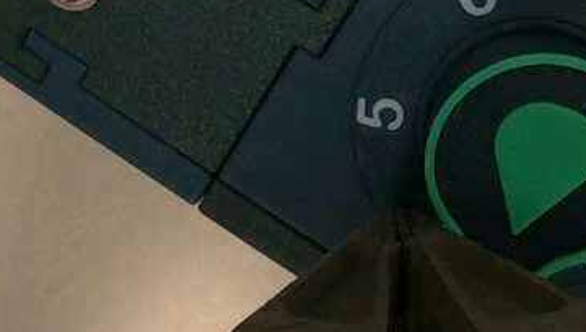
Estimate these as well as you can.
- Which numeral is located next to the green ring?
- The numeral 5
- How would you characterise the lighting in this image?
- Rather dim
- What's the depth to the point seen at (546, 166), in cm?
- 12.1 cm
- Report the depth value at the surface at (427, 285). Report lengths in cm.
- 11.0 cm
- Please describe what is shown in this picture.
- The picture shows dark interlocking mat-like pieces with a numeral and green markings, lying beside a pale surface, with dark gripper fingers at the bottom edge.
